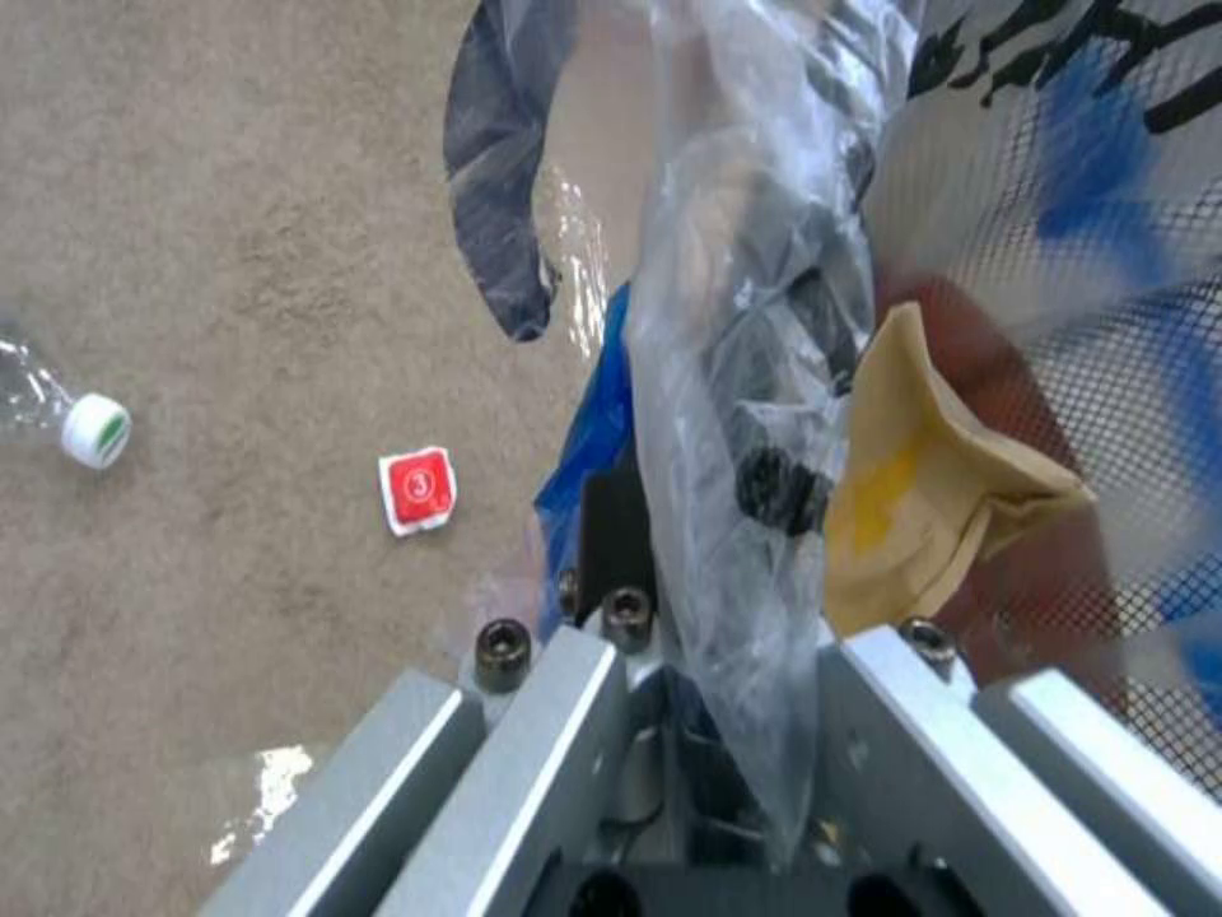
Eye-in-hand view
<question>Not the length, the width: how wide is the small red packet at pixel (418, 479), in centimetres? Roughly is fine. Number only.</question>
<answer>5</answer>
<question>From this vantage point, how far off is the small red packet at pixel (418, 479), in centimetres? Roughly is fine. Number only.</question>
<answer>43</answer>
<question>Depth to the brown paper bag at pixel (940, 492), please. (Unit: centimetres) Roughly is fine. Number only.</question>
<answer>18</answer>
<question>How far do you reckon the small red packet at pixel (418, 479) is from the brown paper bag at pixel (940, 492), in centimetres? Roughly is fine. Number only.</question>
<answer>34</answer>
